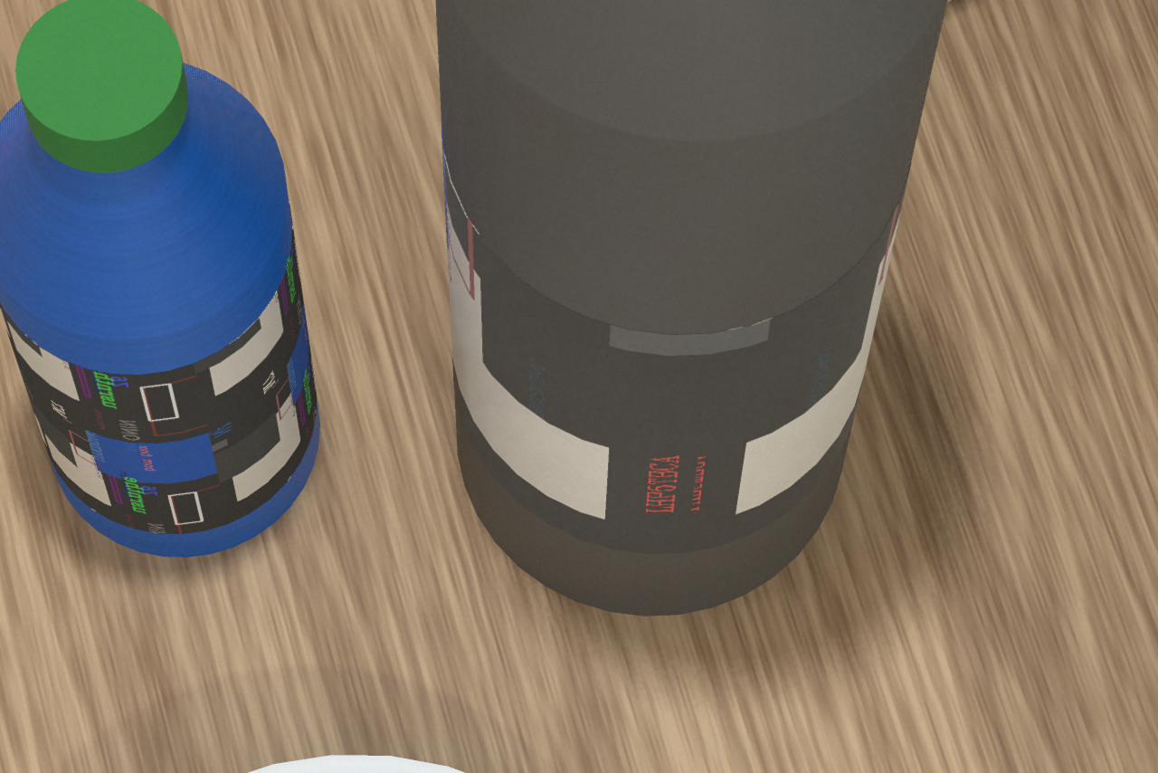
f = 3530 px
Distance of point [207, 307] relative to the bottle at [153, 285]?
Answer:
0.013 metres
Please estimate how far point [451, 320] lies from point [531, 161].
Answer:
0.131 metres
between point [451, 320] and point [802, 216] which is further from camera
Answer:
Point [451, 320]
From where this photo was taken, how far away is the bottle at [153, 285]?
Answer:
0.667 metres
